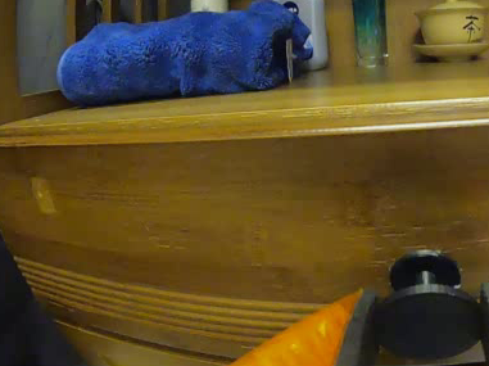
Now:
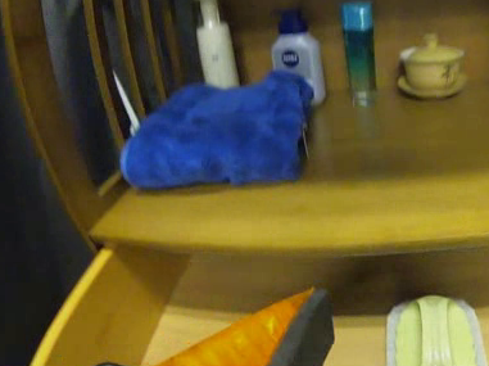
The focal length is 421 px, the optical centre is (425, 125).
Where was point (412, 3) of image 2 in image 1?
out of view
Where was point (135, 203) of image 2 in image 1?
[62, 114]
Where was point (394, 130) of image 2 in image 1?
[407, 78]
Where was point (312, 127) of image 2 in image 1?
[306, 77]
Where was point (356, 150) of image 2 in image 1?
[355, 80]
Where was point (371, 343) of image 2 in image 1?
hidden
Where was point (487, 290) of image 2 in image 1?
out of view
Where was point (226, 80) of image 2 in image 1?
hidden
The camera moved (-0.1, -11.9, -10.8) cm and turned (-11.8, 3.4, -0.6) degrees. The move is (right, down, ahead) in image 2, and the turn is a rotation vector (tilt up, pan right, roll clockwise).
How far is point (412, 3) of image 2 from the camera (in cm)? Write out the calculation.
In image 1: out of view, so can't triangulate
Depth by eye ≈ 50.8 cm
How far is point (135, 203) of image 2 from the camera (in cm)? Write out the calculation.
In image 1: (62, 114)
Lens distortion: too large to triangulate
Depth by eye ≈ 28.0 cm
